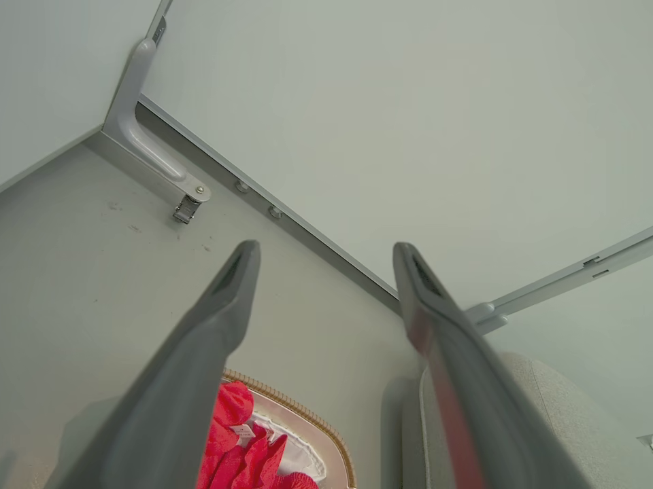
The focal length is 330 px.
Query: please estimate depth for point [212, 100]
Answer in centimetres. Tell me briefly.
Result: Depth: 60.5 cm.
Query: Estimate the camera's range to point [279, 307]. Answer in centimetres. Tell me briefly.
Result: Looks like 68.9 cm.
Query: How far off is point [39, 150] from whoever took this picture (centimetres)? Tell me briefly.
Result: The camera is 40.0 cm from point [39, 150].
Query: Estimate how far from the lens point [129, 244] is. Answer in centimetres. Tell me briefly.
Result: Depth: 53.7 cm.
Query: How much farther off is point [283, 113] than point [521, 39] (centimetres)? Tell me briefly.
Result: by 12.7 cm
Query: Check: point [645, 130] nearer than 20 cm to camera?
Result: No
Query: Give me the direct distance from point [645, 130] to point [521, 39]. Answer in centimetres. Tell me briefly.
Result: About 27.9 cm, straight-line.
Query: What's the distance between point [283, 113] and point [212, 100] (centimetres)? Tell me briefly.
Result: I get 13.8 cm.
